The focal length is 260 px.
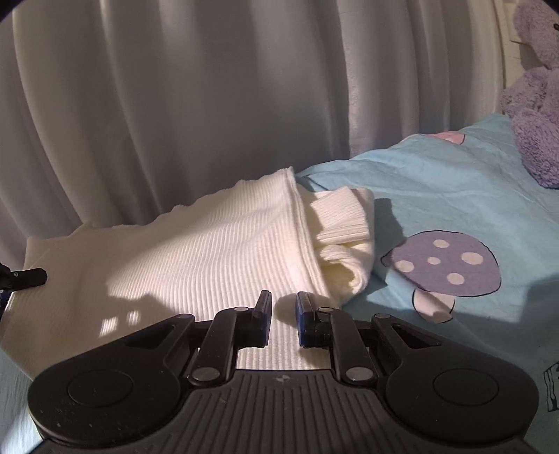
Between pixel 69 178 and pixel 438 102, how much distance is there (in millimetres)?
683

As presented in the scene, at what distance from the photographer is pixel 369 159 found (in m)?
0.333

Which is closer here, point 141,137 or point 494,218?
point 494,218

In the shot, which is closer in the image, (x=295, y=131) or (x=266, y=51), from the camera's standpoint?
(x=266, y=51)

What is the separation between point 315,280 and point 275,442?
4.69 inches

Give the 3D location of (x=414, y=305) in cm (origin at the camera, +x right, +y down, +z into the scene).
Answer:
(8.5, 4.4, 15.0)

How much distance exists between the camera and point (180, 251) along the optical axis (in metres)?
0.205

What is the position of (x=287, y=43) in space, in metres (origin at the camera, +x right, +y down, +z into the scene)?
(0.006, -0.284, 0.303)

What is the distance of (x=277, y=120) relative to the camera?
0.379 metres

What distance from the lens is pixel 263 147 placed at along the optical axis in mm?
402

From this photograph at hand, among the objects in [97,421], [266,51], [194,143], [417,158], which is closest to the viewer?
[97,421]

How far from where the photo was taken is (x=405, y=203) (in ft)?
0.784

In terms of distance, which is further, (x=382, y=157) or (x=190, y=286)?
(x=382, y=157)

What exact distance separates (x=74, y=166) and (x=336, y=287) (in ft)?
1.378

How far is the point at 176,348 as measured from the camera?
0.067 metres

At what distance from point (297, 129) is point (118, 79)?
11.70 inches

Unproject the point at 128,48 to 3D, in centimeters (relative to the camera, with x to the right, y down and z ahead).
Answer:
(-22.0, -26.9, 24.4)

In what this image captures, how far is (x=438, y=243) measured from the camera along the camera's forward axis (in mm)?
190

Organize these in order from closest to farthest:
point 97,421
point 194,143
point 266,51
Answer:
point 97,421, point 266,51, point 194,143

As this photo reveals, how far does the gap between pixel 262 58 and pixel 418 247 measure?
327 millimetres

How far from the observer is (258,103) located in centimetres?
35.5

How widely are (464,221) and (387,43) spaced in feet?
1.047

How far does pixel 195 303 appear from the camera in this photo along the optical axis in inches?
6.28
